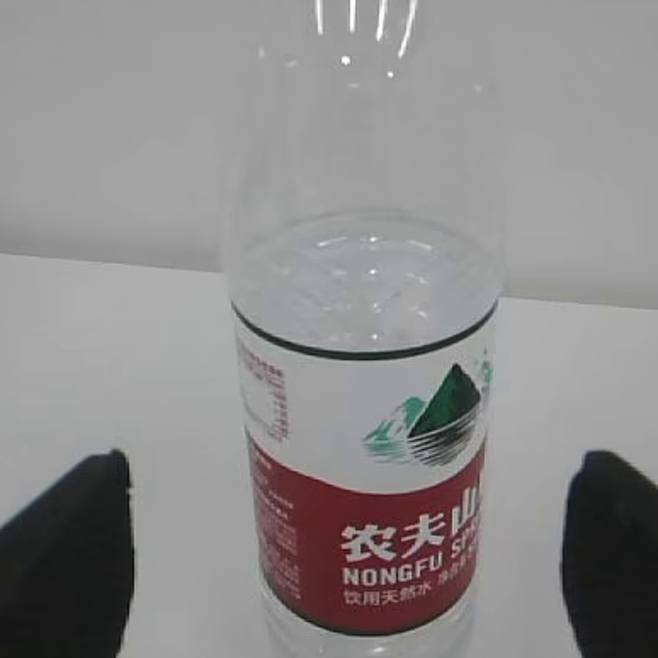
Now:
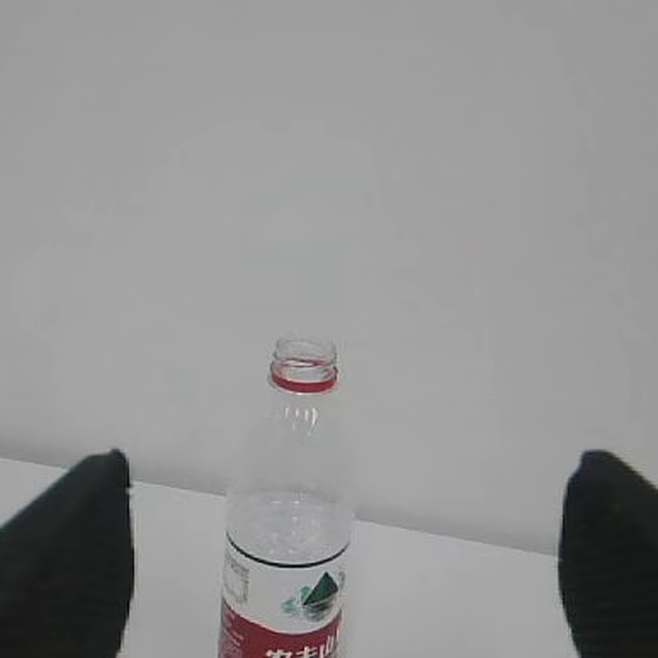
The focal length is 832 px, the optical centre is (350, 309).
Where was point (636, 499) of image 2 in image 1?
on the gripper
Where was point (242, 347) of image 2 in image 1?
[263, 43]
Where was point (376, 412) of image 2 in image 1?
[489, 128]
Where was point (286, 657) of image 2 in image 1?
[384, 537]
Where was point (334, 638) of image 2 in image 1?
[475, 490]
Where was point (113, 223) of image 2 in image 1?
out of view
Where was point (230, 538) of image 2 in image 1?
[241, 313]
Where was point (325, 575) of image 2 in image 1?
[453, 372]
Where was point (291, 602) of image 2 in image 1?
[385, 433]
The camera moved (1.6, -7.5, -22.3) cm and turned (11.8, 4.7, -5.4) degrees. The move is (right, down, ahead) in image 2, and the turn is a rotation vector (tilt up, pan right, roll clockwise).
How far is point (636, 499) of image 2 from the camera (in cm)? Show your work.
In image 1: it moves with the camera, so can't triangulate
Estimated depth ≈ 9.9 cm
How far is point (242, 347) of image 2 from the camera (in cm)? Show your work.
In image 1: (263, 43)
Lens distortion: small
Without the rotation = (263, 43) rotated by (-11.8, -4.7, 5.4) degrees = (215, 211)
Disparity in y = 211 - 347 = -136 px
Pixels from centre = 211 - 309 = -98 px
Depth = (focal length * move down - pixels from centre * move ahead) / disparity = (832 * (-7.5) - (-98) * (-22.3)) / (-136) = (-6240 - 2185.4) / (-136) = -8425.4 / (-136) = 62.0 cm
